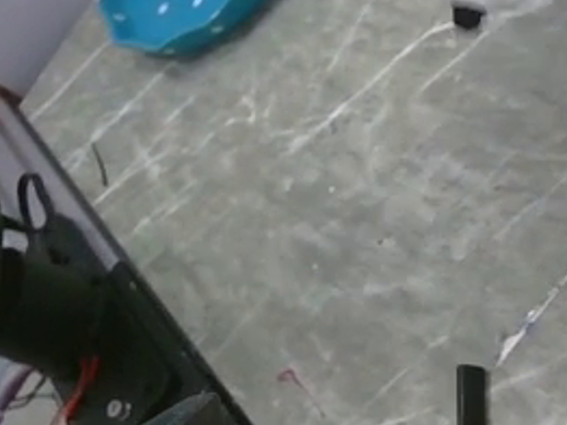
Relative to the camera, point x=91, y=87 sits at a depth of 679 millimeters.
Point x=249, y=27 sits 576 millimeters from the camera.
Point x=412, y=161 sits 437 millimeters from the camera.
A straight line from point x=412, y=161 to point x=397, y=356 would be 104 millimeters long.
